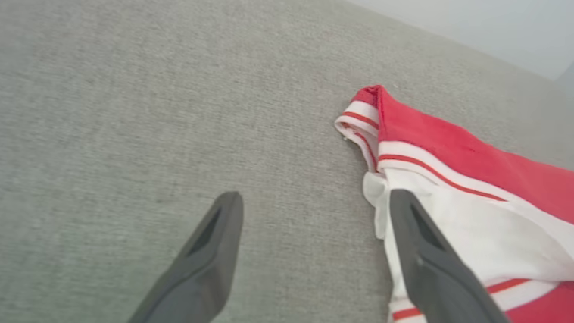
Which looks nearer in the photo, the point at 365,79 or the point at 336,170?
the point at 336,170

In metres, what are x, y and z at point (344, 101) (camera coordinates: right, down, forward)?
(0.040, -0.042, 0.250)

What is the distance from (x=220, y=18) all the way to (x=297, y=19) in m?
0.071

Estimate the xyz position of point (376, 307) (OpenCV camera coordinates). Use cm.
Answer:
(4.2, 6.8, 17.3)

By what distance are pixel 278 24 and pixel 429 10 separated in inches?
16.90

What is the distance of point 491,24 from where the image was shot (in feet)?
2.033

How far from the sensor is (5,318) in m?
0.137

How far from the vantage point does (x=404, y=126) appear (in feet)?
0.721

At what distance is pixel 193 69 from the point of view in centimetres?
23.0

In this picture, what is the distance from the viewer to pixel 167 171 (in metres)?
0.184

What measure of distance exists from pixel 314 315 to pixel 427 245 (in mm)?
101

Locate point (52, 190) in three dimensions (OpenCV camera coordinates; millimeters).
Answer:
(-99, 12, 165)

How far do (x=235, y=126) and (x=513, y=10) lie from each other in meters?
0.630

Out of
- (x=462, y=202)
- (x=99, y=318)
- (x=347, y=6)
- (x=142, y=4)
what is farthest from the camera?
(x=347, y=6)

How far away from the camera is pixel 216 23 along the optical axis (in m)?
0.268

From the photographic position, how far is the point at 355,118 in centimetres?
22.8

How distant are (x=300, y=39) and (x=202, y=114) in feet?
0.390

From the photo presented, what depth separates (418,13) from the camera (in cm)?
60.6

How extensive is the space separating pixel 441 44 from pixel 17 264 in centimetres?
38.1

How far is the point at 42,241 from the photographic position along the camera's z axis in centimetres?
15.3

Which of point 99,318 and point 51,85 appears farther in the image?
point 51,85

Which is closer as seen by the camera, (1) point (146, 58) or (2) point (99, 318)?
(2) point (99, 318)

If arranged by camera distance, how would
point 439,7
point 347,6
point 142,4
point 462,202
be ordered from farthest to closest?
1. point 439,7
2. point 347,6
3. point 142,4
4. point 462,202
